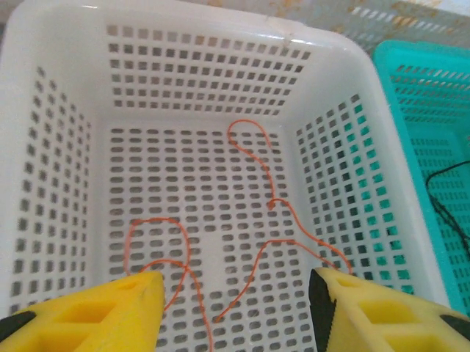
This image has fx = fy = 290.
<question>Horizontally in the frame, is the hand to the right or left of the white basket @ column 123, row 94?</question>
<answer>right</answer>
<question>Going by the photo, to move the teal basket @ column 424, row 76 to where the white basket @ column 123, row 94 is, would you go right or left?</question>
<answer>left</answer>
<question>Which vertical image direction should the gripper follow to keep its distance from the white basket @ column 123, row 94?</question>
<answer>down</answer>
<question>Would the fingertips undershoot the white basket @ column 123, row 94 if the gripper advanced 0.1 meters?</question>
<answer>Yes.</answer>
